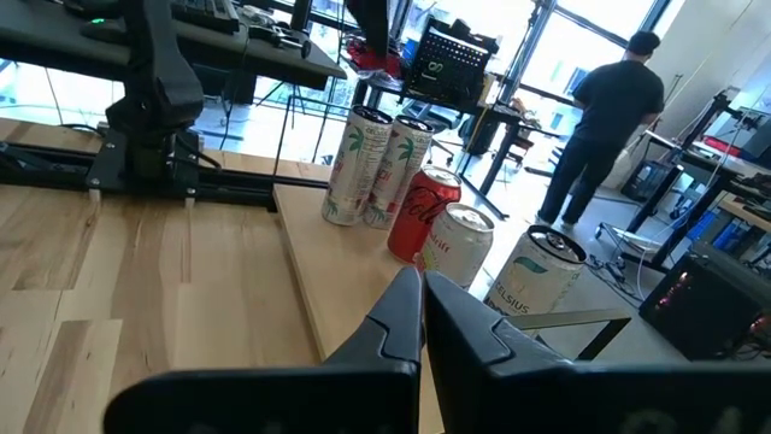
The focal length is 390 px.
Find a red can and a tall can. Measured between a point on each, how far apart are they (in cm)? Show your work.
Red can: at (435, 186), depth ≈ 46.3 cm
Tall can: at (368, 125), depth ≈ 47.2 cm
Difference in the image plane ≈ 10.9 cm
Depth difference = 47.2 − 46.3 = 0.9 cm
Distance = √(difference in the image plane² + depth difference²) = √(10.9² + 0.9²) = 10.9 cm
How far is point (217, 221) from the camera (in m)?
0.534
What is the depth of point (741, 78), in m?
4.496
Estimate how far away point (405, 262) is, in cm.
50.9
